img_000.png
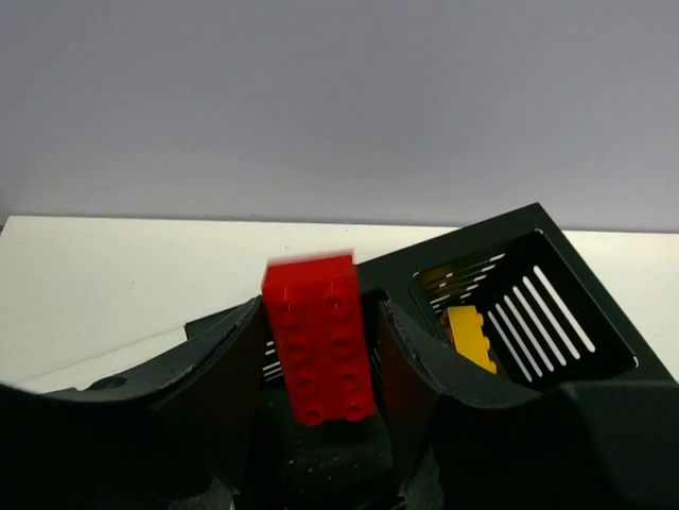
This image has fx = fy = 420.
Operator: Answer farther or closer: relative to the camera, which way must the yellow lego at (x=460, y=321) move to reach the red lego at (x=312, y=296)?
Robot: Closer.
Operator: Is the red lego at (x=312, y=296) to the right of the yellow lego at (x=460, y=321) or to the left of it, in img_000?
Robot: Left.
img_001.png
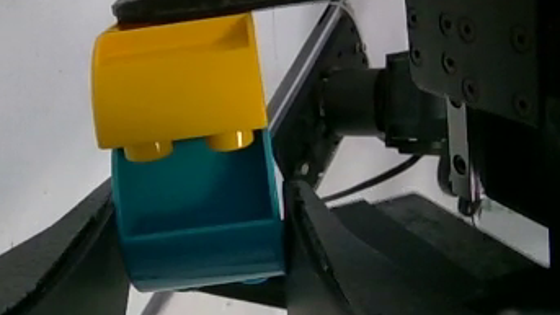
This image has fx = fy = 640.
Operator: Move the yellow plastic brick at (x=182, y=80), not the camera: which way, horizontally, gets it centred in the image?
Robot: Right.
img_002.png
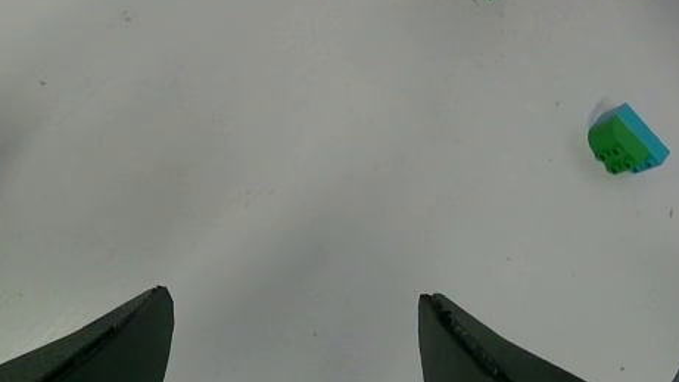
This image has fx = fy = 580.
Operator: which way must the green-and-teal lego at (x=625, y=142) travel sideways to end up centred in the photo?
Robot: Left.
